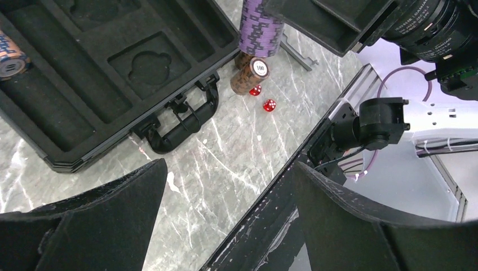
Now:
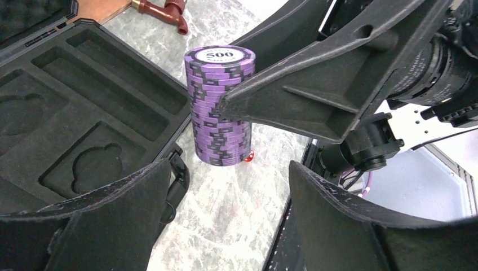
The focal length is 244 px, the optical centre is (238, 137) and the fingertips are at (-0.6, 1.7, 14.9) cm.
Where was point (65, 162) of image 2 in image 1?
[128, 54]
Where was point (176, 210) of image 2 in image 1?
[200, 127]
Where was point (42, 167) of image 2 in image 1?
[112, 51]
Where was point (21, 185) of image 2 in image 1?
[95, 59]
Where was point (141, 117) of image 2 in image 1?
[192, 41]
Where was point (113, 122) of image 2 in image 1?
[170, 36]
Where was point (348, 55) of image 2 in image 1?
out of view
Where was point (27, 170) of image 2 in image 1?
[101, 49]
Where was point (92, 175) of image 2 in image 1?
[144, 74]
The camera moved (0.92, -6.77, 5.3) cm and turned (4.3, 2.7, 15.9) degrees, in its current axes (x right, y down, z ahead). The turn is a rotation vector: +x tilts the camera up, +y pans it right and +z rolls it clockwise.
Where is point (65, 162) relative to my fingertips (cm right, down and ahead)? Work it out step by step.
Same point in image 1: (128, 54)
Lens distortion: small
Without the rotation = (128, 54) rotated by (-4.3, -2.7, -15.9) degrees = (100, 107)
Parallax in y = 107 − 162 = -55 px
Pixels from centre = 107 − 137 = -30 px
Depth = (focal length × move down − pixels from centre × move ahead) / parallax = (244 × (-6.77) − (-30) × 5.3) / (-55) = (-1651.88 − (-159)) / (-55) = -1492.88 / (-55) = 27.1 cm
Right of the camera ≈ -19.5 cm
Down from the camera ≈ 2.9 cm
Offset = (right, down, depth) − fingertips = (-19.5, 2.9, 27.1) − (-0.6, 1.7, 14.9) = (-18.9, 1.2, 12.2) cm
Is that point where the fingertips would close? no
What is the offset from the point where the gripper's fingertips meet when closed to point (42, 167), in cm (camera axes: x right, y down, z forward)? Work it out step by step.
Same point in image 1: (112, 51)
Lens distortion: small
Without the rotation = (112, 51) rotated by (-4.3, -2.7, -15.9) degrees = (83, 108)
Parallax in y = 108 − 167 = -59 px
Pixels from centre = 108 − 137 = -29 px
Depth = (focal length × move down − pixels from centre × move ahead) / parallax = (244 × (-6.77) − (-29) × 5.3) / (-59) = (-1651.88 − (-153.7)) / (-59) = -1498.18 / (-59) = 25.4 cm
Right of the camera ≈ -20.7 cm
Down from the camera ≈ 3.2 cm
Offset = (right, down, depth) − fingertips = (-20.7, 3.2, 25.4) − (-0.6, 1.7, 14.9) = (-20.1, 1.5, 10.5) cm
Is that point where the fingertips would close? no
